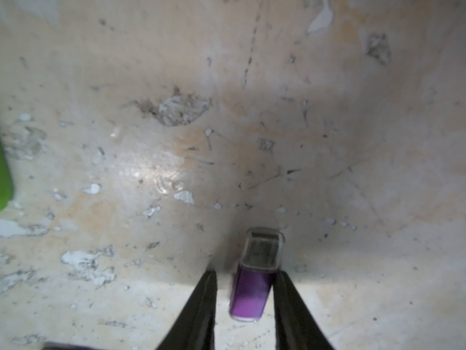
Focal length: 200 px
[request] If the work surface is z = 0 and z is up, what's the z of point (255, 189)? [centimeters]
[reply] 0.0 centimetres
